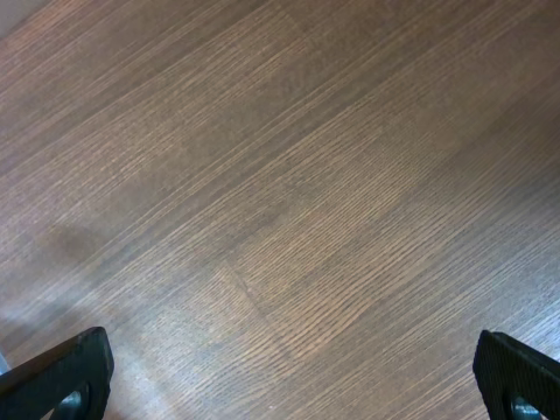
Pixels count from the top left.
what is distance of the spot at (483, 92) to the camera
11.8 inches.
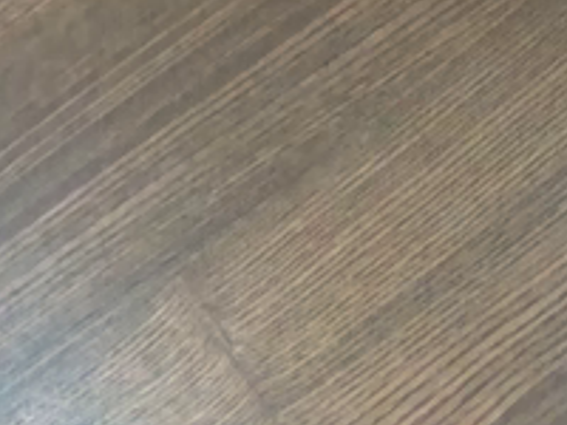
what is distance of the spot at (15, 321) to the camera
12.7 inches.
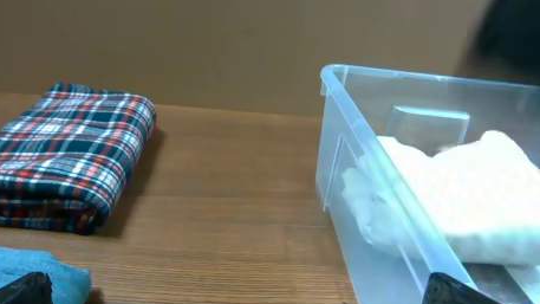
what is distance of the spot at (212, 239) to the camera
14.1 inches.
